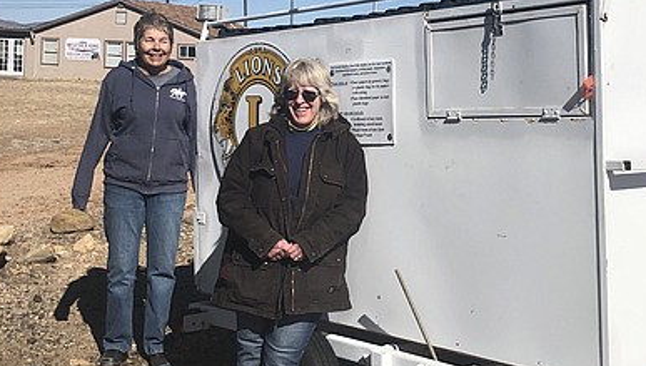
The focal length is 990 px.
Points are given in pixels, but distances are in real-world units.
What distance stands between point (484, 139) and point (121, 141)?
254 centimetres

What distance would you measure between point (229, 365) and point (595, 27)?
3.69 m

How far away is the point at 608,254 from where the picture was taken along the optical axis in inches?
140

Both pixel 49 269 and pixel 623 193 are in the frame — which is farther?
pixel 49 269

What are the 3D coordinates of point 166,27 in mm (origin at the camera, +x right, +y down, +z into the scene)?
(-899, -894, 5870)

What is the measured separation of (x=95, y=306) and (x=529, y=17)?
4797 millimetres

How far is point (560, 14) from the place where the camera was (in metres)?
3.68

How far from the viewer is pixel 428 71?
429 cm

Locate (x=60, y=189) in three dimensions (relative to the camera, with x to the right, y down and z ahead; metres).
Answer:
(-3.22, 0.09, 12.61)

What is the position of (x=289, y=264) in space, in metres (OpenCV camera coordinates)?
(-0.15, 0.36, 4.41)

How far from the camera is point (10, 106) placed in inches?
1055

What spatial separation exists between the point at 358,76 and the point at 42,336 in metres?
3.41

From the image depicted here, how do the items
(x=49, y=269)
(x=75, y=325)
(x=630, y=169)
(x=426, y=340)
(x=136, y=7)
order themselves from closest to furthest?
(x=630, y=169) < (x=426, y=340) < (x=75, y=325) < (x=49, y=269) < (x=136, y=7)

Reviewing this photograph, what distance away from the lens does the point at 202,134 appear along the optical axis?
5.91 meters

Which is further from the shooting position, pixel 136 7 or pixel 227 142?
pixel 136 7

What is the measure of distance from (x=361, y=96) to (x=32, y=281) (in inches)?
174

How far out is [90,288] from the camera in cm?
801

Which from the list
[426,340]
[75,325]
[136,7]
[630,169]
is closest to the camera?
[630,169]

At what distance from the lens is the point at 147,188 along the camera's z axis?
19.1 ft

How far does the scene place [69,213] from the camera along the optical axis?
31.5ft

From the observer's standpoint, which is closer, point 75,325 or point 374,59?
point 374,59

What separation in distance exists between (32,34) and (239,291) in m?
52.5

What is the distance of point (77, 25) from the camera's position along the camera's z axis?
54.6 metres
